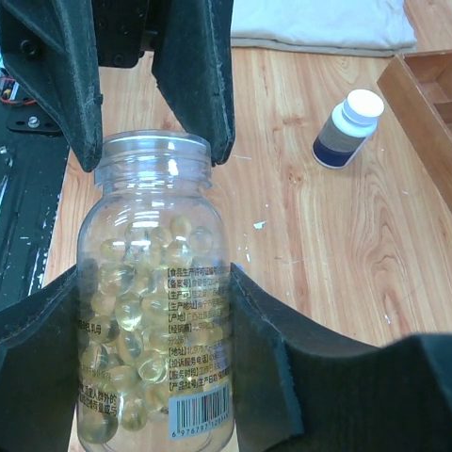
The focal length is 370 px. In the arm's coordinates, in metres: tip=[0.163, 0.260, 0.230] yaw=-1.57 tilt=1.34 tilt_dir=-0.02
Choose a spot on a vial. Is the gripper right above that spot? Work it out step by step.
Vial: at (350, 124)
Spot straight below the gripper: (157, 271)
Offset right in the image: about 0.210 m
Offset up in the image: about 0.224 m
Image right, in the arm's axes = (cos(yaw), sin(yaw)) = (cos(-1.57), sin(-1.57)) = (0.001, -1.000)
Image up, in the arm's axes = (-sin(yaw), cos(yaw)) = (1.000, 0.001)
Move = offset right * image right + offset up * image up = 0.210 * (0.001, -1.000) + 0.224 * (1.000, 0.001) = (0.224, -0.210) m
Goal = tip + move = (0.163, 0.260) + (0.224, -0.210) = (0.387, 0.050) m
Length of the move = sqrt(0.224^2 + (-0.210)^2) = 0.307 m
Lined up (within 0.02 m)? 0.307 >= 0.02, so no
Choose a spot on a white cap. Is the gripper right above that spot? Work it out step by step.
White cap: at (363, 105)
Spot straight below the gripper: (157, 271)
Offset right in the image: about 0.216 m
Offset up in the image: about 0.233 m
Image right, in the arm's axes = (cos(yaw), sin(yaw)) = (cos(-1.57), sin(-1.57)) = (0.001, -1.000)
Image up, in the arm's axes = (-sin(yaw), cos(yaw)) = (1.000, 0.001)
Move = offset right * image right + offset up * image up = 0.216 * (0.001, -1.000) + 0.233 * (1.000, 0.001) = (0.233, -0.216) m
Goal = tip + move = (0.163, 0.260) + (0.233, -0.216) = (0.396, 0.044) m
Length of the move = sqrt(0.233^2 + (-0.216)^2) = 0.318 m
Lined up (within 0.02 m)? 0.318 >= 0.02, so no
